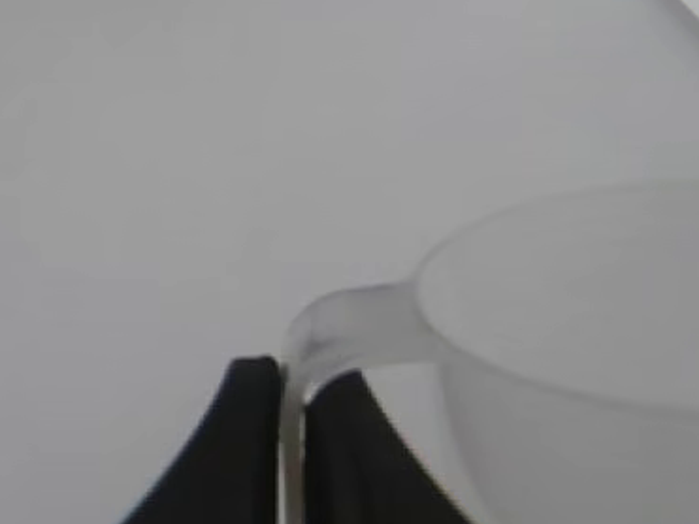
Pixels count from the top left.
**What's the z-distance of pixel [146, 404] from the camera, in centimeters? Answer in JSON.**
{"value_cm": 47.5}

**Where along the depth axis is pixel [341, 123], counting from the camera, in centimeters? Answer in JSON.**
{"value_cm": 55.3}

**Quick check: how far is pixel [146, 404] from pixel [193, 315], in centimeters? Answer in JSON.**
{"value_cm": 5.1}

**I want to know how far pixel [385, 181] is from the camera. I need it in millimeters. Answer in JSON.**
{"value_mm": 528}

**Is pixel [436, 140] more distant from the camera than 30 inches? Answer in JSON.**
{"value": false}

